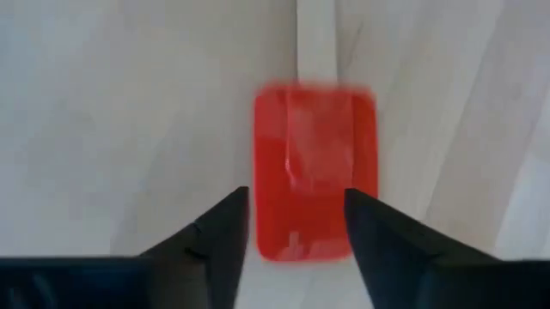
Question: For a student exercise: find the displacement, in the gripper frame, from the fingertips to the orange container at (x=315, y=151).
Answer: 0.007 meters to the right, 0.016 meters up and 0.014 meters forward to get there.

